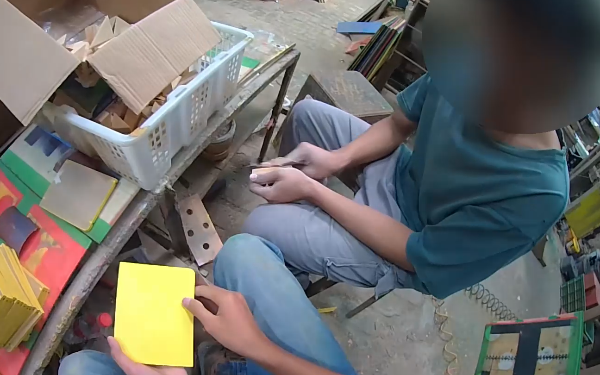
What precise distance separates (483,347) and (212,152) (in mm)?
1658

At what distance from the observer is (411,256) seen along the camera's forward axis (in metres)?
0.465

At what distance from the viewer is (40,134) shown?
43.7 centimetres

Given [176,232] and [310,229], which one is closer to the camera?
[310,229]

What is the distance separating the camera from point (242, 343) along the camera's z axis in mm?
304

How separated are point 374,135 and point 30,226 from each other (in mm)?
753

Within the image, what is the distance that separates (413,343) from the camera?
3.650ft

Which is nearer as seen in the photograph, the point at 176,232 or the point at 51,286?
the point at 51,286

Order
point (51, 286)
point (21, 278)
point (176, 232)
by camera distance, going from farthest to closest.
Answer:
1. point (176, 232)
2. point (51, 286)
3. point (21, 278)

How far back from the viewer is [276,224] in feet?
1.707

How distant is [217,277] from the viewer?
432mm

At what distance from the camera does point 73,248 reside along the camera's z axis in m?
0.356

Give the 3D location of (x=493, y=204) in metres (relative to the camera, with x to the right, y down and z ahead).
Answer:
(0.292, 0.014, 0.354)

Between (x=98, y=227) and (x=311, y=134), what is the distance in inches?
22.71

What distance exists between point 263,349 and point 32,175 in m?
0.550

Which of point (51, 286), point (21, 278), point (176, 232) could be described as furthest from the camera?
point (176, 232)

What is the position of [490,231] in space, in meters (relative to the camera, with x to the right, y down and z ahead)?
(0.284, 0.054, 0.349)

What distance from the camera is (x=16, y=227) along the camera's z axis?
1.074 feet

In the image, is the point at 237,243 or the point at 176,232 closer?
the point at 237,243

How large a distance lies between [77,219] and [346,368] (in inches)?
20.61

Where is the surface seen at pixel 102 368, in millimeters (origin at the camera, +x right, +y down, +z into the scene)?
(-293, 267, 285)

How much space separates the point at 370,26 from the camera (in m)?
2.552

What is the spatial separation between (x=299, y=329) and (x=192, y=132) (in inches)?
15.61
